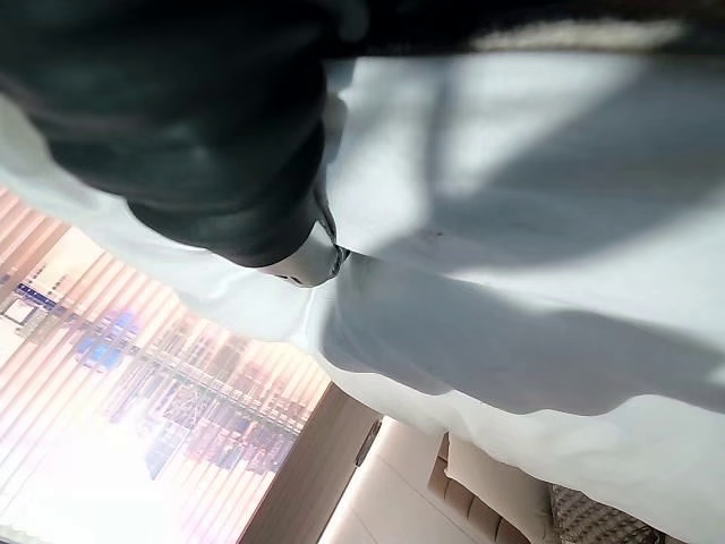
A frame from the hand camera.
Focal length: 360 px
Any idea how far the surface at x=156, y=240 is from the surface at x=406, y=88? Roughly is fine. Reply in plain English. approx 98 mm
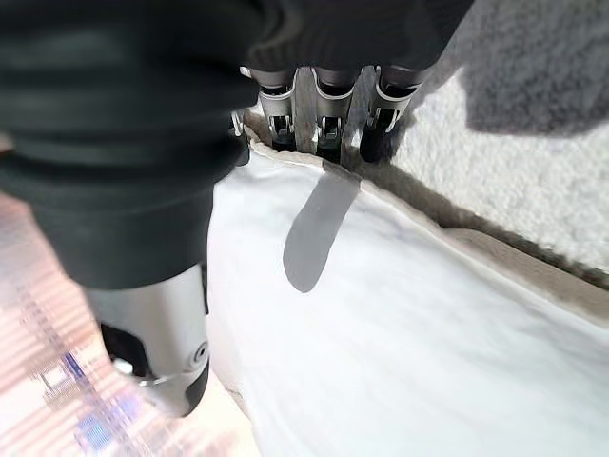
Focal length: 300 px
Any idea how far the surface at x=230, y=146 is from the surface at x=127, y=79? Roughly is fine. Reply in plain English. approx 22 mm
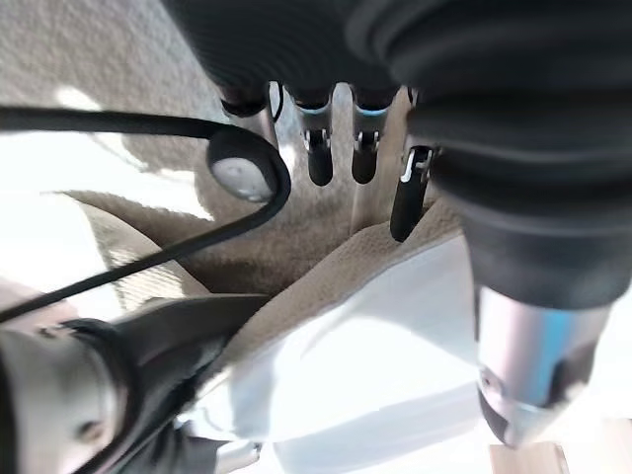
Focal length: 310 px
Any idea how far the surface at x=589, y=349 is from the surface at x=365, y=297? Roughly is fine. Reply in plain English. approx 95 mm
